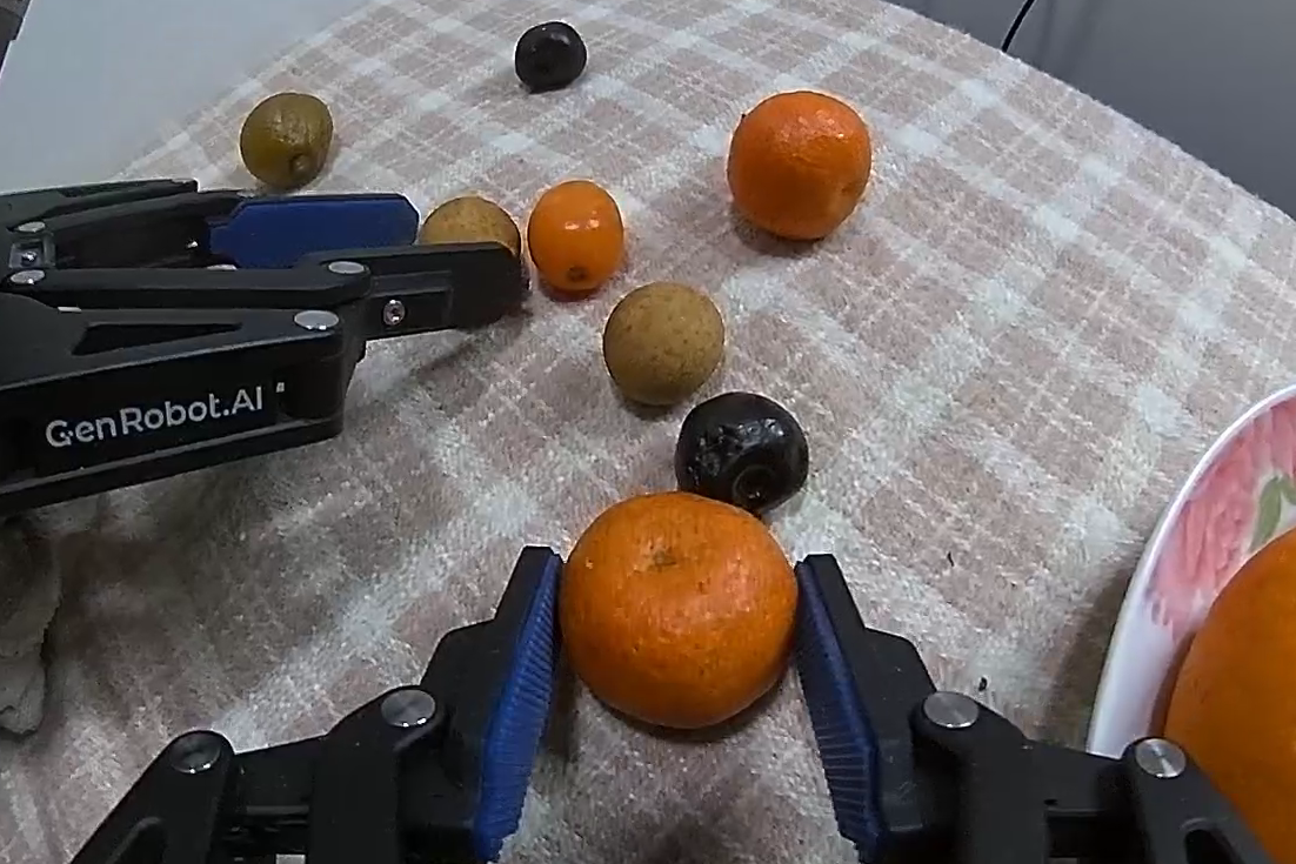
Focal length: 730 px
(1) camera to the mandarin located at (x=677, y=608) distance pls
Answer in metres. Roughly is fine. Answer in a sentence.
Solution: In this image, the depth of the mandarin located at (x=677, y=608) is roughly 0.10 metres.
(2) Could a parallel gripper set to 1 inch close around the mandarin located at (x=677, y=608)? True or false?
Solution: False
